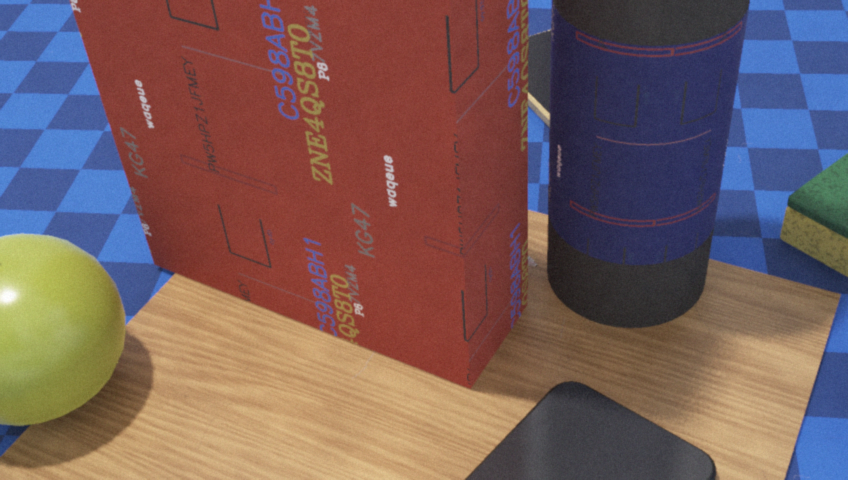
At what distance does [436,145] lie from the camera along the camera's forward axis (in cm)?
38.0

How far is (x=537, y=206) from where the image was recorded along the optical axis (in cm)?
55.9

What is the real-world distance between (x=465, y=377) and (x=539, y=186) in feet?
0.49

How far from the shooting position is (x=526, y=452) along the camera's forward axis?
0.43 meters

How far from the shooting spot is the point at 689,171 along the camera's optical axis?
428 millimetres

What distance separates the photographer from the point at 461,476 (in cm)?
43.1

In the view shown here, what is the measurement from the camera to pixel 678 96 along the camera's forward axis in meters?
0.40

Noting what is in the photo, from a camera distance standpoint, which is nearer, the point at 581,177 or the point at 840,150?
the point at 581,177

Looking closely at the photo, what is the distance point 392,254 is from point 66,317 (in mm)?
134

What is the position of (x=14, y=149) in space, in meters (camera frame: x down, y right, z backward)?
(-0.054, -0.244, -0.628)

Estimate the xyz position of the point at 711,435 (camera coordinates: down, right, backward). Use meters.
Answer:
(0.081, 0.119, -0.438)

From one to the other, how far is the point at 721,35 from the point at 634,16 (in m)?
0.04

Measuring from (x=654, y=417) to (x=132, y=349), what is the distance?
24.1 centimetres

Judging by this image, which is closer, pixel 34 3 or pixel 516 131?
pixel 516 131

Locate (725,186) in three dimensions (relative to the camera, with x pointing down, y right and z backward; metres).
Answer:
(-0.028, 0.160, -0.561)

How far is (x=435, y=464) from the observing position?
436 millimetres

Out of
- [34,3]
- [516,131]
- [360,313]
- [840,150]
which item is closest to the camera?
[516,131]

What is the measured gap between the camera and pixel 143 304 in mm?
522

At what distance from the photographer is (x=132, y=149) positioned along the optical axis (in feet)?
1.58

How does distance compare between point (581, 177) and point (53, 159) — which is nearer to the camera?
point (581, 177)

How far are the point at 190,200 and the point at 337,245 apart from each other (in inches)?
3.23

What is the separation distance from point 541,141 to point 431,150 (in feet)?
0.75

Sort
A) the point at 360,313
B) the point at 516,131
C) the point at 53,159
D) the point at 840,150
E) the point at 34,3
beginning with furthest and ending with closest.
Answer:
the point at 34,3, the point at 53,159, the point at 840,150, the point at 360,313, the point at 516,131
